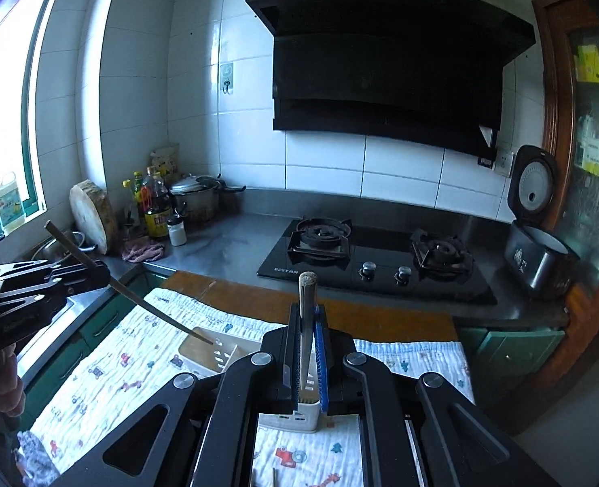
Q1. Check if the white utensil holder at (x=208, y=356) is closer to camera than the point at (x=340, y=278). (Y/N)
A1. Y

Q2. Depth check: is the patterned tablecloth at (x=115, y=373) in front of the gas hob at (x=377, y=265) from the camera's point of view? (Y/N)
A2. Y

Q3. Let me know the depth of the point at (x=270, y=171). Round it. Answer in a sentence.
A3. In camera coordinates, the point at (x=270, y=171) has a depth of 1.07 m.

